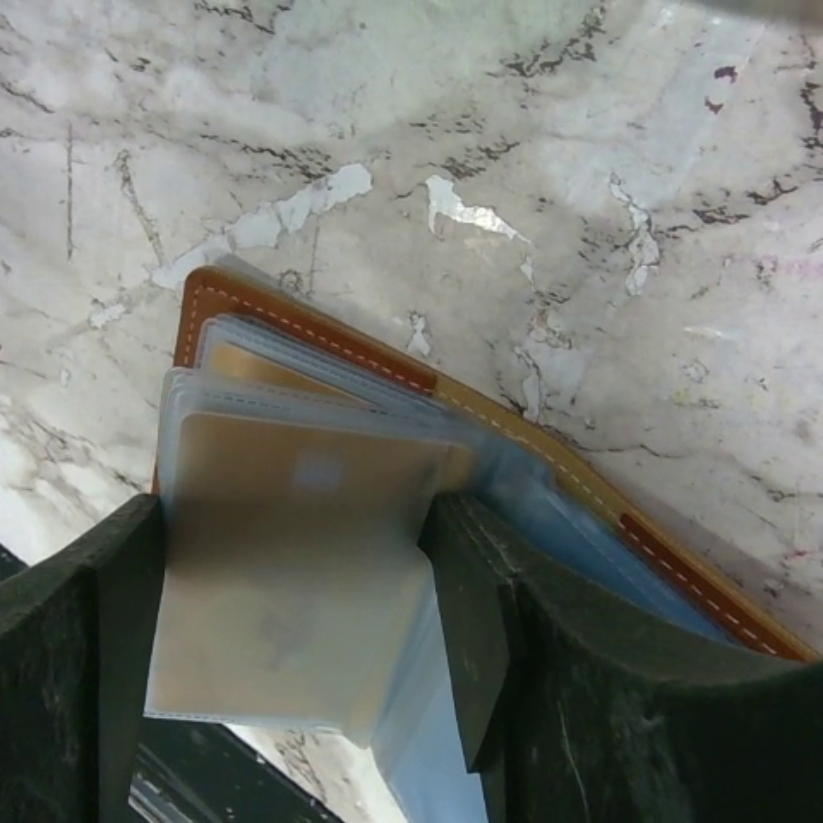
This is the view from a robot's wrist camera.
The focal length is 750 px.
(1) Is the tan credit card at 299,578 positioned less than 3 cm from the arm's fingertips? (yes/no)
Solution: yes
